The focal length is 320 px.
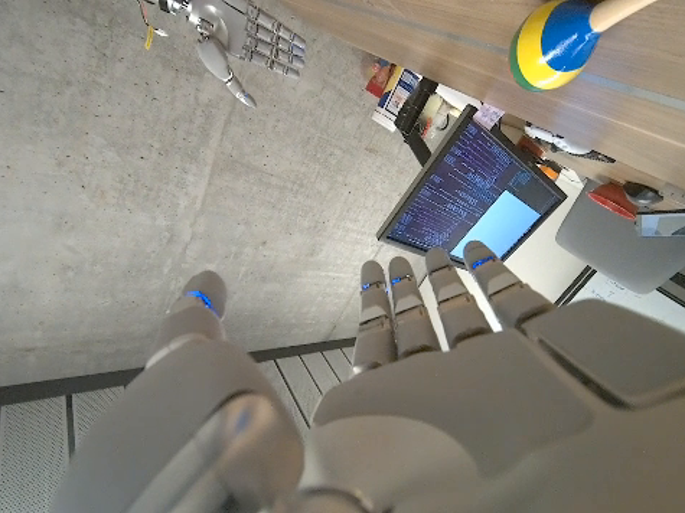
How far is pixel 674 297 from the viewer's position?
4.993 feet

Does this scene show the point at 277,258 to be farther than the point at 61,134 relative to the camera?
Yes

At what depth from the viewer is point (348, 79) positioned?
1372 mm

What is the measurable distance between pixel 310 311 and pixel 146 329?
939mm

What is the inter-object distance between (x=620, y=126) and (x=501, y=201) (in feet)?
2.01

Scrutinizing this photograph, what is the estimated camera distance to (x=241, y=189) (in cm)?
136.1

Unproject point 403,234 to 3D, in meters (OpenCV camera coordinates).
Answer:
(0.173, -0.057, 0.915)

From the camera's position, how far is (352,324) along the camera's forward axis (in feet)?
8.21

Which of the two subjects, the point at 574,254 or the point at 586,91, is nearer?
the point at 586,91

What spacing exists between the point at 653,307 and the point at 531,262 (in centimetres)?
69.4

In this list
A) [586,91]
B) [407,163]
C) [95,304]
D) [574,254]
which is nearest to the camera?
[586,91]

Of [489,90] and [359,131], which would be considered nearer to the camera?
[489,90]

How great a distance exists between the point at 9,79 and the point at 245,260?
0.92 metres

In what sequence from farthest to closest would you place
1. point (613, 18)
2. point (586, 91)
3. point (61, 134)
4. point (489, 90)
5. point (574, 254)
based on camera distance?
point (574, 254) → point (61, 134) → point (489, 90) → point (586, 91) → point (613, 18)

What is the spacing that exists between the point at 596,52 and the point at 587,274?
1.97 metres

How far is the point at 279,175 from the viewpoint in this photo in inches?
56.18

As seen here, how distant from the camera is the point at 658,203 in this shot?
0.89m

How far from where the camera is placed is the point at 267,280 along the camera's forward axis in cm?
172.2

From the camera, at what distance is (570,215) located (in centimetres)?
149.2

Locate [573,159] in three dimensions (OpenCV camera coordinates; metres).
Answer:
(0.734, -0.282, 1.025)

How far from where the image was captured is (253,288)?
66.72 inches

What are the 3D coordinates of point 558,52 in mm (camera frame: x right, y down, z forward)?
(158, -136, 239)

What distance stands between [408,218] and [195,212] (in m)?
0.88
